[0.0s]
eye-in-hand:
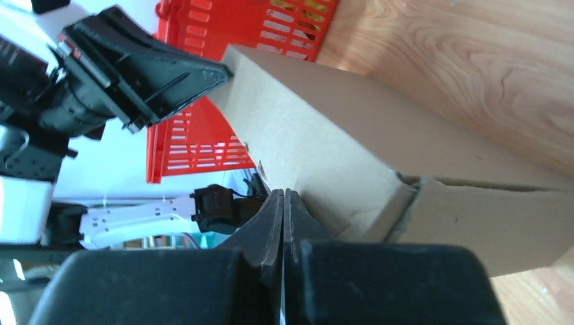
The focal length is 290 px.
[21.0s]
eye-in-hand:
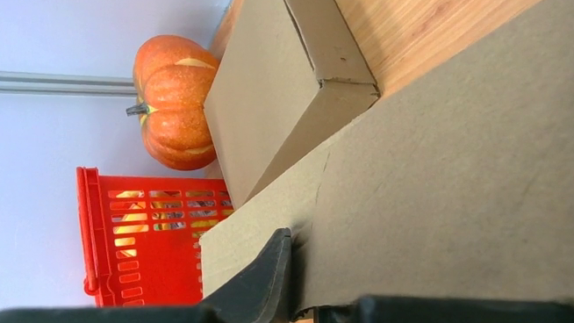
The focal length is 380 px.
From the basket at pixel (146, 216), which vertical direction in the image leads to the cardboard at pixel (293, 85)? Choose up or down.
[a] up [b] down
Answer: [a]
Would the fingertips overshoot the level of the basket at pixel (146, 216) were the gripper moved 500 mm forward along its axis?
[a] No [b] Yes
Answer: [b]
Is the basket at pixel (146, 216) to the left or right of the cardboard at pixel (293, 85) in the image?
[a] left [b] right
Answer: [a]
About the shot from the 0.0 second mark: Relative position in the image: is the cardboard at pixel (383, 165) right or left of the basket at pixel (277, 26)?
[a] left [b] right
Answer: [b]
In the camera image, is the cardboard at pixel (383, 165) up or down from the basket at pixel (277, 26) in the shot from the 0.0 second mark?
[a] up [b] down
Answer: [b]
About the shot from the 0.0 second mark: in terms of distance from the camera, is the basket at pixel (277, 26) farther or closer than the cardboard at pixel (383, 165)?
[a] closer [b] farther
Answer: [b]
